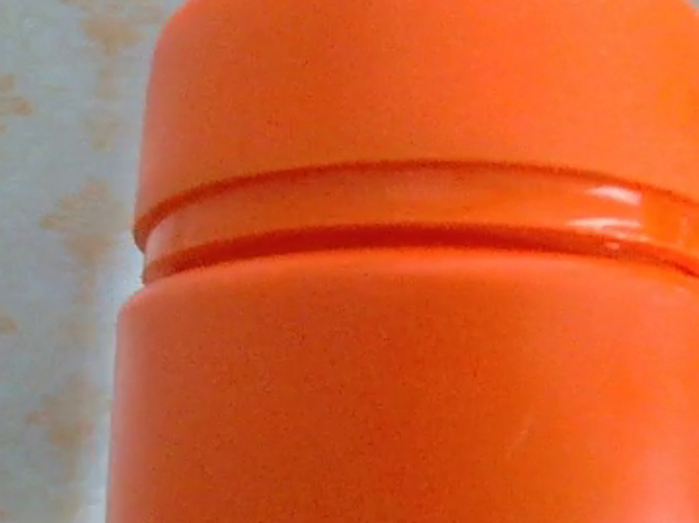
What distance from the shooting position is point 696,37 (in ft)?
0.21

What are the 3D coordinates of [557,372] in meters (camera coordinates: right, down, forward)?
(0.014, 0.007, 0.050)

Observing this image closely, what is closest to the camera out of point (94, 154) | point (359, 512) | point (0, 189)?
point (359, 512)

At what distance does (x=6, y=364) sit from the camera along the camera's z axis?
467 mm

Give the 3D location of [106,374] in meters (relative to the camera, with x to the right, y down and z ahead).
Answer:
(-0.159, 0.075, 0.516)

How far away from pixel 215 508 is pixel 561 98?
0.04 meters

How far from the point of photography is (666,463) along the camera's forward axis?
5.1 centimetres

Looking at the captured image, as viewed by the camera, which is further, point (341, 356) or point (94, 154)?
point (94, 154)

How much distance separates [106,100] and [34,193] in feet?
0.22

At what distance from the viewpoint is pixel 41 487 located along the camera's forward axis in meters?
0.50

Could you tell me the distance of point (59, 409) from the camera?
0.50 m

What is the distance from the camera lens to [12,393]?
474mm

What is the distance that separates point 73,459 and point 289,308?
509 mm

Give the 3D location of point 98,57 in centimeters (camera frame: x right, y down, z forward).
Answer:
(-14.0, -11.4, 46.0)

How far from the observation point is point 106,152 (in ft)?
1.56

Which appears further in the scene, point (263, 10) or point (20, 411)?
point (20, 411)

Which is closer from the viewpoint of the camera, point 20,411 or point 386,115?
point 386,115

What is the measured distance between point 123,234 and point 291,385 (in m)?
0.47

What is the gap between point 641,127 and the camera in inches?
2.26

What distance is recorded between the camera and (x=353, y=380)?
0.168ft

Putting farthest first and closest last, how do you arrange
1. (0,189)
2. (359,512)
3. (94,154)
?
(94,154), (0,189), (359,512)
